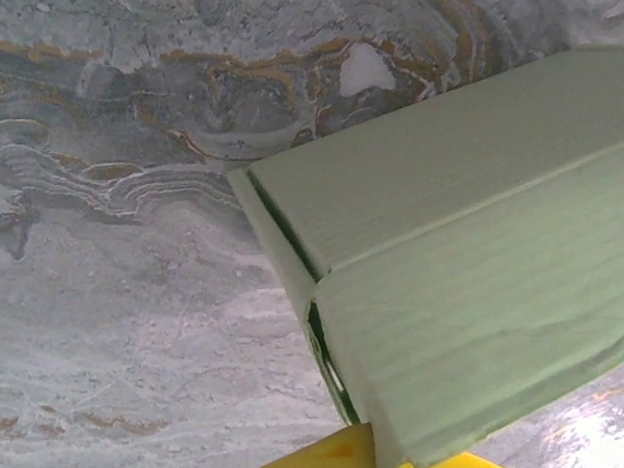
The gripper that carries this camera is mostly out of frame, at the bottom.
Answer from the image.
gripper has to go left to reach the green paper box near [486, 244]?
a) Yes
b) No
b
Along the approach direction, how far must the gripper still advance to reach the green paper box?
a) 1.3 cm
b) 2.4 cm
a
Identify whether the end effector should move up or down in the wrist image to point at the green paper box.
a) up
b) down
a
